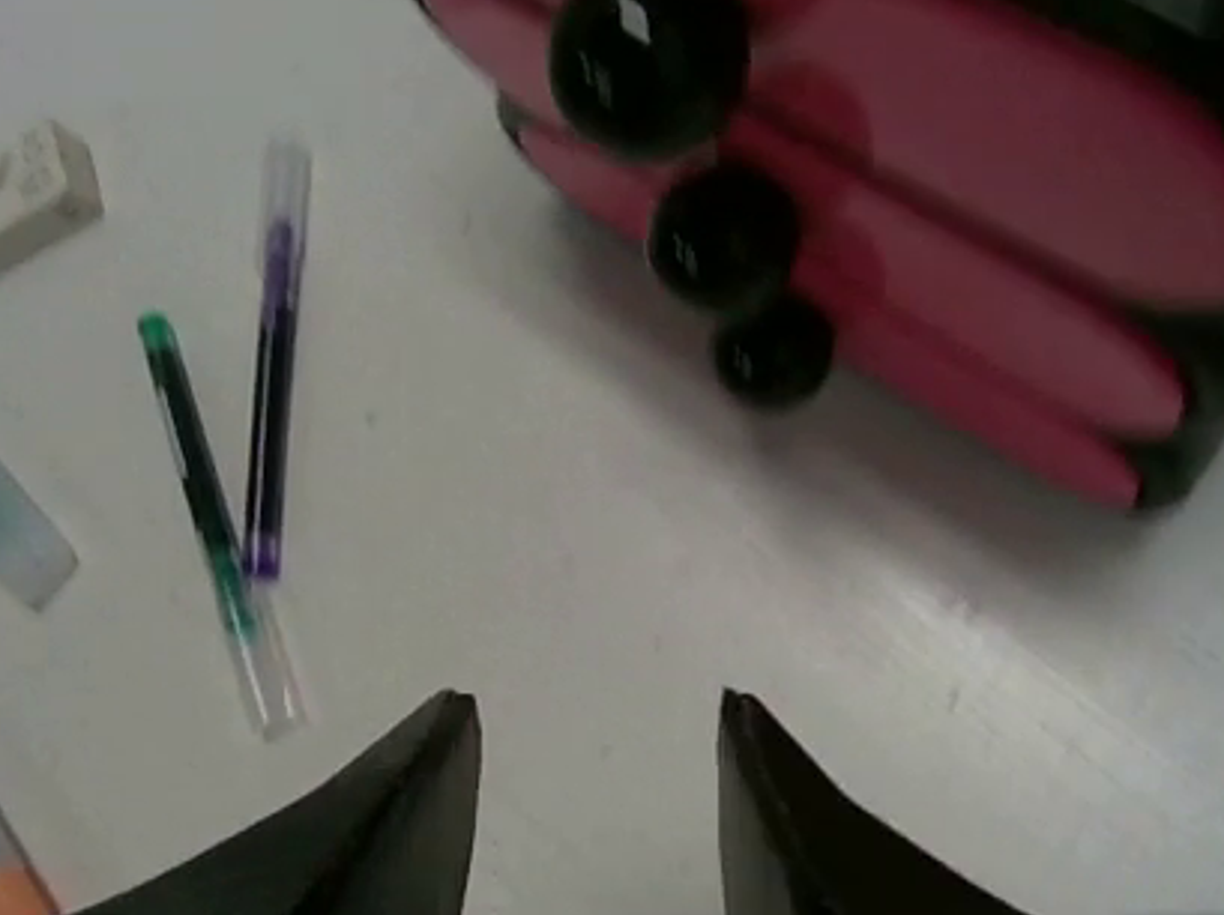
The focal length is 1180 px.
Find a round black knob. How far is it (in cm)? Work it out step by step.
Pixel: (650, 37)
Opposite edges: (552, 53), (746, 53)
Span in the image = 746 - 552 = 194 px
True span ≈ 2.8 cm
Distance = focal length * true span / span in the image = 1180 * 2.8 / 194 = 17.0 cm
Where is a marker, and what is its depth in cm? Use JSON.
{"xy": [291, 168], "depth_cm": 37.4}
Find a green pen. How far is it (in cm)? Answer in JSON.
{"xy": [249, 626], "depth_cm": 34.4}
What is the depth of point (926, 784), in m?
0.290
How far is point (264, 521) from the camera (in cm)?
34.8
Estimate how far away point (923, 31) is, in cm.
14.6
